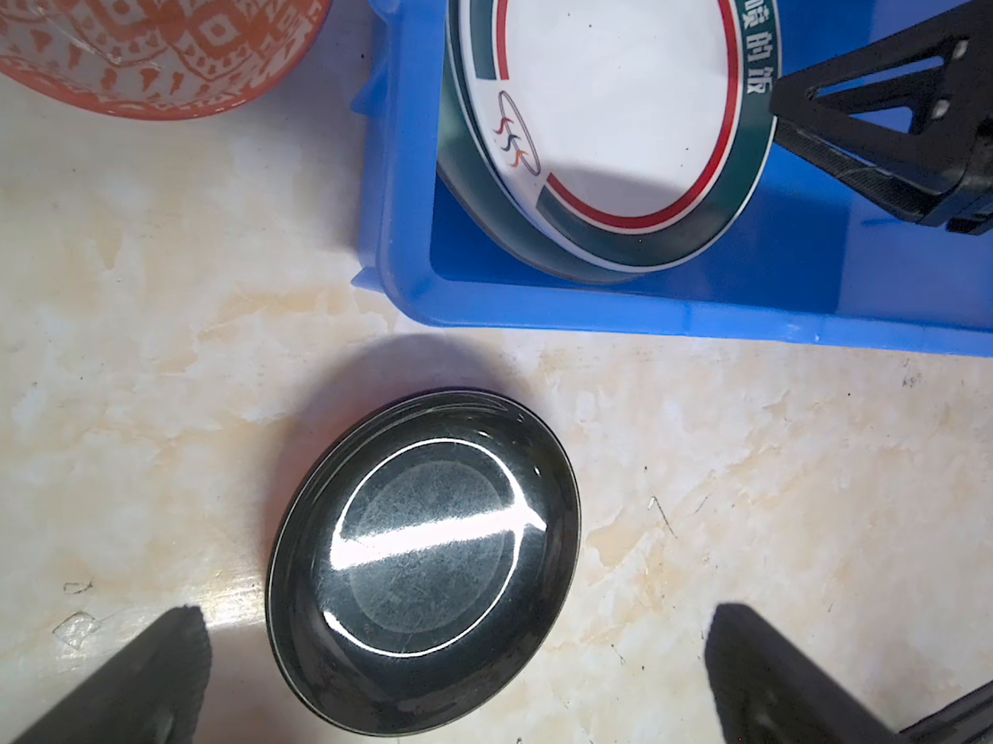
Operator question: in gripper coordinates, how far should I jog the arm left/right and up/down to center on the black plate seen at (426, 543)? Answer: In the tool frame, pointing the fingers straight at the black plate seen at (426, 543) calls for a shift of 1 centimetre to the left and 10 centimetres down.
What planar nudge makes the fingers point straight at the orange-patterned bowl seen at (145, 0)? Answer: Correction is 10 centimetres to the left and 10 centimetres up.
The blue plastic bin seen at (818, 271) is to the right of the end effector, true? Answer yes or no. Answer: yes
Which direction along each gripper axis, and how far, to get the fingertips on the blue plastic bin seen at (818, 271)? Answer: In the end effector's own frame, reaching the blue plastic bin seen at (818, 271) takes a move of 25 centimetres to the right, 3 centimetres down and 27 centimetres forward.
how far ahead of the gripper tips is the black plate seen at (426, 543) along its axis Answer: Roughly 12 centimetres ahead of the tips.
